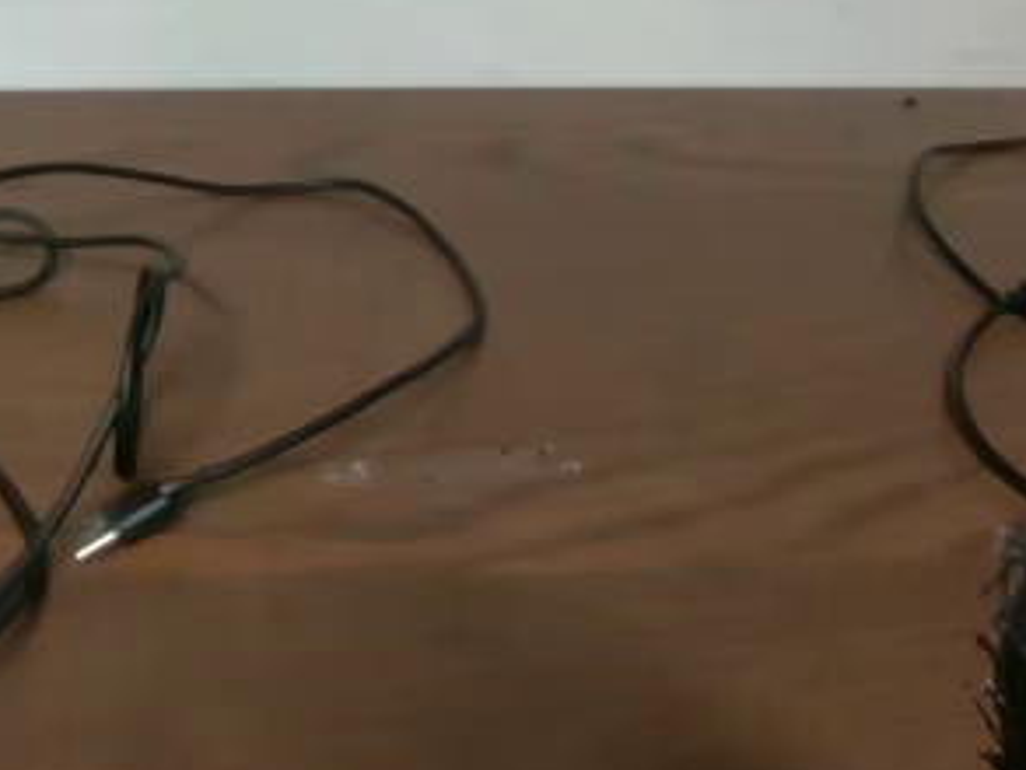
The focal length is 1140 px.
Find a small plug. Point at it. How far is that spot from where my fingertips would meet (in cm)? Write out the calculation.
Where the fingertips would meet: at (404, 685), depth ≈ 9.5 cm
Small plug: at (141, 512), depth ≈ 33.6 cm
Forward = object depth − fingertip depth = 33.6 − 9.5 = 24.1 cm
Right of the fingertips ≈ -7.8 cm
Down from the fingertips ≈ 3.7 cm
Distance = √(forward² + right² + down²) = √(24.1² + (-7.8)² + 3.7²) = 25.6 cm
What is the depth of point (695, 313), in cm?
44.1
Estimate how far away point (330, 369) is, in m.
0.406
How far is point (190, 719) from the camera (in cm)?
28.1
